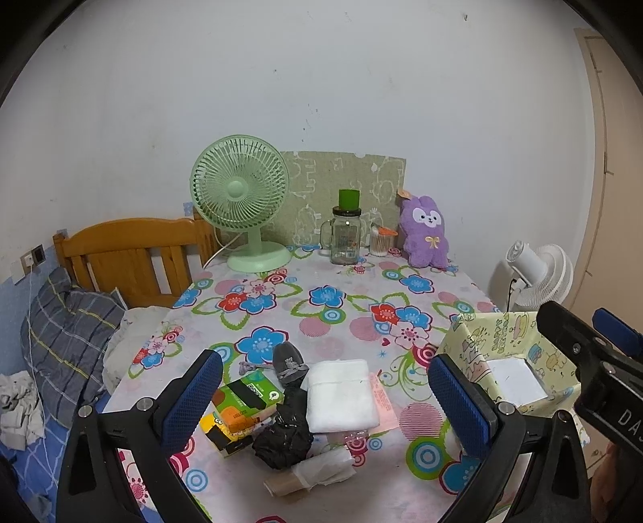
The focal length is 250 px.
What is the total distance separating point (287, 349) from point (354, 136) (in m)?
0.593

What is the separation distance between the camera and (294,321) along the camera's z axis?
42.5 centimetres

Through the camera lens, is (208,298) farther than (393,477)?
Yes

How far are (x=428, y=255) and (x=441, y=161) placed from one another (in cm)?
31.1

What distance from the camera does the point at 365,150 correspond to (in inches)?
24.64

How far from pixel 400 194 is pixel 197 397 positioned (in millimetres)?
713

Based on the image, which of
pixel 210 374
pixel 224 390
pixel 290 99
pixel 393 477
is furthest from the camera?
pixel 290 99

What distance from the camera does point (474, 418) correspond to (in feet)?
0.206

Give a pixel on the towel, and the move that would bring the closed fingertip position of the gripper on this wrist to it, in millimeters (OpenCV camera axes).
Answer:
[342,396], offset (19, 86, 108)

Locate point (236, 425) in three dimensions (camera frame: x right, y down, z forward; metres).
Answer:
(-0.089, 0.146, 0.210)

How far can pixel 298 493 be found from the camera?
6.84 inches

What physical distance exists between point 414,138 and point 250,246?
561 mm

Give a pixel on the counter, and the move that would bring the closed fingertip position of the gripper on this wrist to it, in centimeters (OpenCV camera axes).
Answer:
[322,314], offset (-0.4, 2.5, 31.5)

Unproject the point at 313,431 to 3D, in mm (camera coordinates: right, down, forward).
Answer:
(-11, 151, 216)

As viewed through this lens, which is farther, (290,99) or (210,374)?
(290,99)

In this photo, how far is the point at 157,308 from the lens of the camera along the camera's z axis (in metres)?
0.560

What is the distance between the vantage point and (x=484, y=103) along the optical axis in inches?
20.59

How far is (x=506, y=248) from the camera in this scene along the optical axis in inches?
30.41

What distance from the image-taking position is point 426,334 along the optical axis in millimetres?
394
